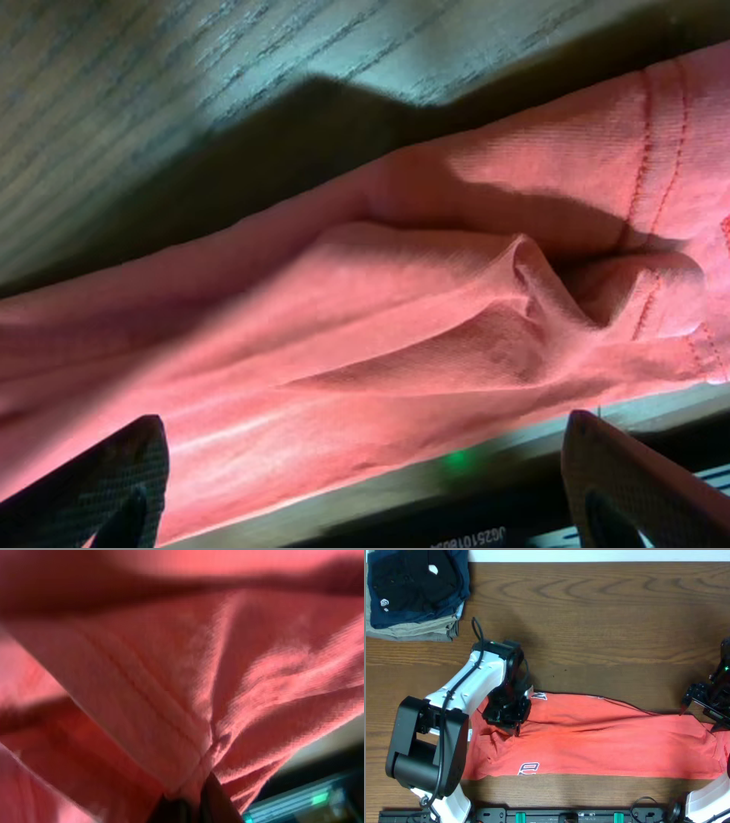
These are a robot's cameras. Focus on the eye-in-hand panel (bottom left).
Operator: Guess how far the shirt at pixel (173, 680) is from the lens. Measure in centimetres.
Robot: That's 10.3 cm.
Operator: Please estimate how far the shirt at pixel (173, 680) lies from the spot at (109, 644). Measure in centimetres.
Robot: I get 2.4 cm.
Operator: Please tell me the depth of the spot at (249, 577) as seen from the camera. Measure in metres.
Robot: Looks like 0.103 m.
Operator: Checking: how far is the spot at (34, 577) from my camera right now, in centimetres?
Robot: Looks like 8.4 cm.
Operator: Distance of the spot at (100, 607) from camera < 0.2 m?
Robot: yes
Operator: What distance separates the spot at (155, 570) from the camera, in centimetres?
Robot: About 9.1 cm from the camera.
